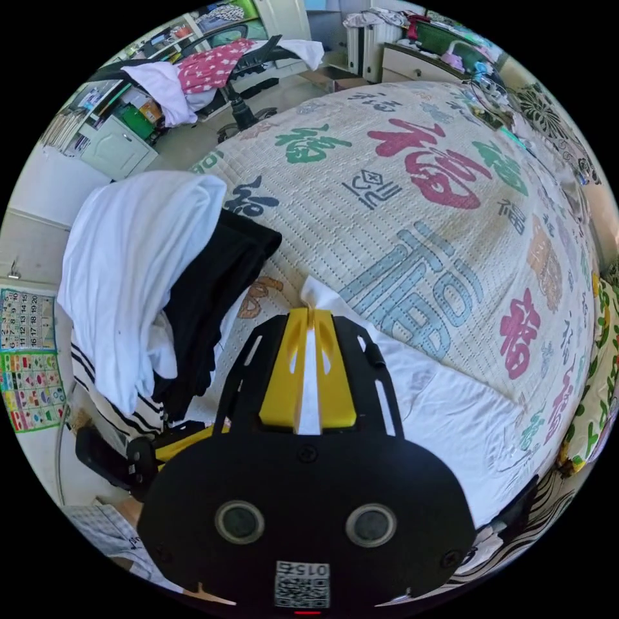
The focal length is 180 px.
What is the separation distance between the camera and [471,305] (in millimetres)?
144

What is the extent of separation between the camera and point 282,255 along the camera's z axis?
6.72 inches

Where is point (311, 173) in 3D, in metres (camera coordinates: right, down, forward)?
(0.003, -0.161, 0.174)

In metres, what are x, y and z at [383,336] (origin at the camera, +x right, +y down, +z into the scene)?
(0.069, 0.022, 0.157)

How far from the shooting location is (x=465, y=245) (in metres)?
0.143

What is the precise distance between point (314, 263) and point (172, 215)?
124 millimetres

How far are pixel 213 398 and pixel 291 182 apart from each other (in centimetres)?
26.2

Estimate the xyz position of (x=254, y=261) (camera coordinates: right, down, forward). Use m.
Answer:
(-0.036, -0.035, 0.116)

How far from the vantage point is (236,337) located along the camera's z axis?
0.172 meters

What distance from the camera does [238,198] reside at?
18.1cm

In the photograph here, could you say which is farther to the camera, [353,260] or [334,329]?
[353,260]

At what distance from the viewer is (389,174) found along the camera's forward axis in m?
0.167

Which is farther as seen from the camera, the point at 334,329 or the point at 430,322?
the point at 430,322

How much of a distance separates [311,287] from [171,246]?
0.380 feet

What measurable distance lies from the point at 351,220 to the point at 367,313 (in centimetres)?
9.2

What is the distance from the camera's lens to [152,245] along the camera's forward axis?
0.066 m

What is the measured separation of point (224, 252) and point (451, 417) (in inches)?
10.43

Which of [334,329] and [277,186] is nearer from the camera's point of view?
[334,329]

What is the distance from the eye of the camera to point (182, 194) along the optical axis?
0.064 metres

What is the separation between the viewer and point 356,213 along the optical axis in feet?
0.538

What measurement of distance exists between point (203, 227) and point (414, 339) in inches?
7.36
